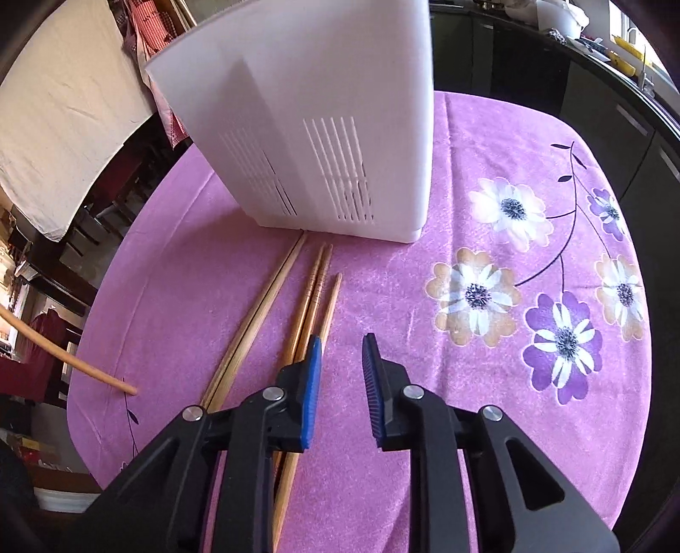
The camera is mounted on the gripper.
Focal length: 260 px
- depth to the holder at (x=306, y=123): 4.0 in
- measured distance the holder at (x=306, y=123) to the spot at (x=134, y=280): 10.1 in
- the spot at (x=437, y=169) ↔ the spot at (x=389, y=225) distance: 3.7 in
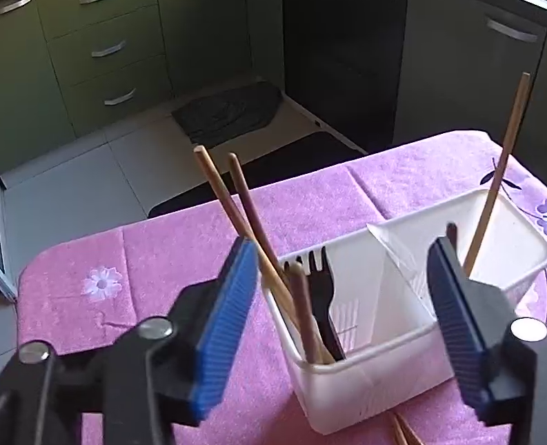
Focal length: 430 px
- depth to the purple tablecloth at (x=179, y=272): 15.9 in
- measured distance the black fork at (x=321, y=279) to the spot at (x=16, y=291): 54.4 in
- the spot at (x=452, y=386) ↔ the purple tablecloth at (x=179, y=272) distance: 10.4 in
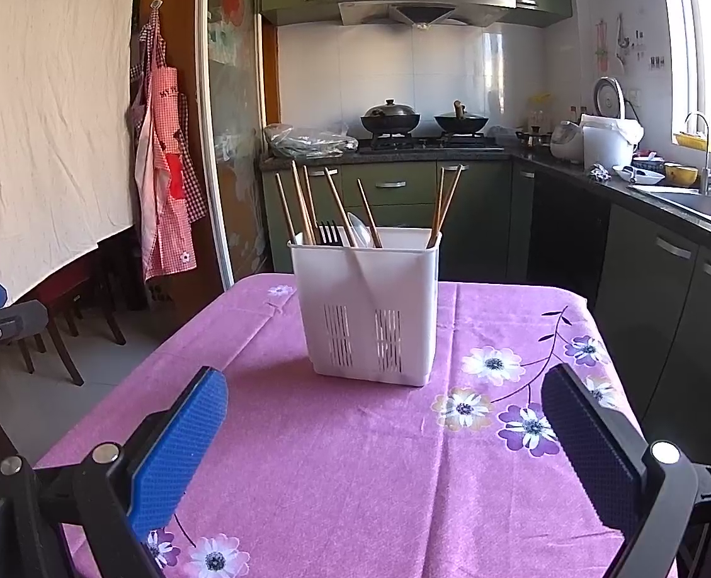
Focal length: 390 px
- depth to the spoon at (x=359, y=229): 15.6 in
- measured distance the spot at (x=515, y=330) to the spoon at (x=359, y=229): 10.1 in
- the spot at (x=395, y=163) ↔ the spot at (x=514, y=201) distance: 25.2 in
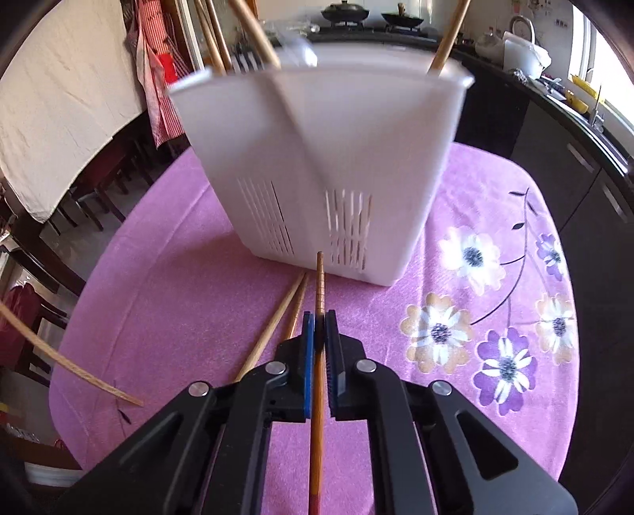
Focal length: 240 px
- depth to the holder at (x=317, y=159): 4.2 in
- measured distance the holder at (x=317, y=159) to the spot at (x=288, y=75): 1.7 in
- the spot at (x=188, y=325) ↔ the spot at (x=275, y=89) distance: 7.5 in
